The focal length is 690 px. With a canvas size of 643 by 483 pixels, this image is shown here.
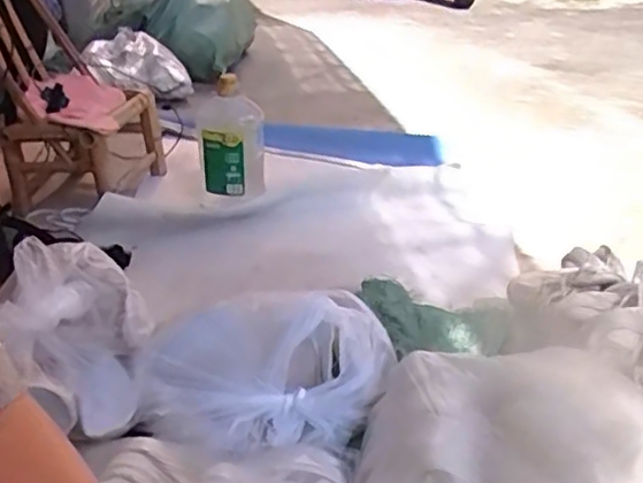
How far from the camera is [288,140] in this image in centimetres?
232.1

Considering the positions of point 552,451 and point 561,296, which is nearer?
point 552,451

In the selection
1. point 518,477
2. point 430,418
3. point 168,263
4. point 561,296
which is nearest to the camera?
point 518,477

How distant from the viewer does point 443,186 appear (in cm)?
189.7

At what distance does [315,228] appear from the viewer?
1739 mm

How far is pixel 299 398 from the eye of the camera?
875 mm

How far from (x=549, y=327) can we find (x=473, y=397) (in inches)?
13.34

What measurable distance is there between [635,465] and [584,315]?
0.288 m

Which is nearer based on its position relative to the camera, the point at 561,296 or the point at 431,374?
the point at 431,374

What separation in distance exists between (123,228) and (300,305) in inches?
36.73

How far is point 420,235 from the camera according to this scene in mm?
1702

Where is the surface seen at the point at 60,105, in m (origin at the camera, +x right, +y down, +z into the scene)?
(-0.673, -0.352, 1.756)

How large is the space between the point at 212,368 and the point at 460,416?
1.044 ft

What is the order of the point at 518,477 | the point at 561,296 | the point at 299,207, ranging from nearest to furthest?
the point at 518,477, the point at 561,296, the point at 299,207

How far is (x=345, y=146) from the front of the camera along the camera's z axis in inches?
88.23

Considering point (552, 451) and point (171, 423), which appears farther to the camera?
point (171, 423)

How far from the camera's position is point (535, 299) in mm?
1269

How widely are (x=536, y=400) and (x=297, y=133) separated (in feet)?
5.240

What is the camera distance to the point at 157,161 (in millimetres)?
1978

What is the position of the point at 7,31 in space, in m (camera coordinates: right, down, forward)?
(-0.813, -0.544, 1.761)

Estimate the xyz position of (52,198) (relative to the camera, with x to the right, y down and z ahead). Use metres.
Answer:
(-0.778, -0.126, 1.959)

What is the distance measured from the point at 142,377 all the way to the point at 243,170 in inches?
35.32

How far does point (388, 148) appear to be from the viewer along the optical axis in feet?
7.079
